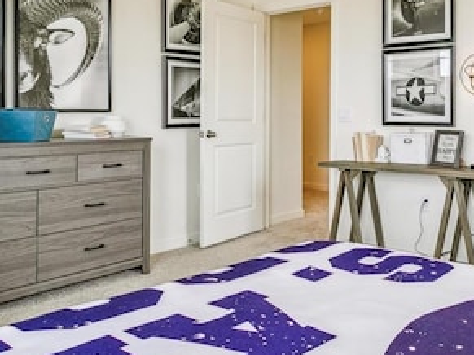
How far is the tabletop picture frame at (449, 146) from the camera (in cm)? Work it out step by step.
Edges: (447, 129), (447, 167)
Physical span: about 26.7 cm
Span in the image = 167 - 129 = 38 px
Focal length: about 530 px
Depth = focal length * physical span / span in the image = 530 * 26.7 / 38 = 372.4 cm
